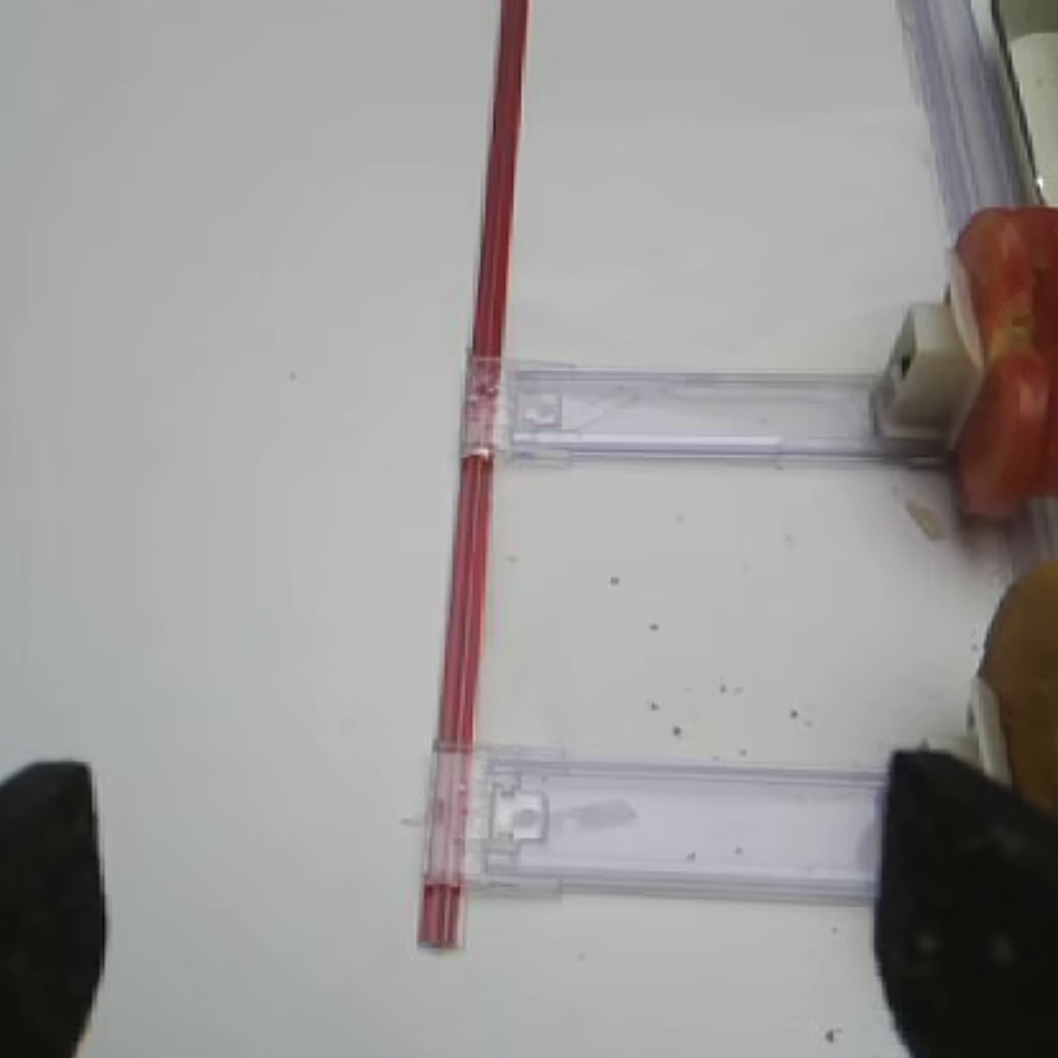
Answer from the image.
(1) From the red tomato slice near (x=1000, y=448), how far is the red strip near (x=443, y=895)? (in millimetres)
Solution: Approximately 191 mm.
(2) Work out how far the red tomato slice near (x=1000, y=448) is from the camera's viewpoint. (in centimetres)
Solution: Looks like 34.0 cm.
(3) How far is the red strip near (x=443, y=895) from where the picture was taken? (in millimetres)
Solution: That's 330 mm.
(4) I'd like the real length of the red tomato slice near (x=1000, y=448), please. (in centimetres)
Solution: 4.6 cm or so.
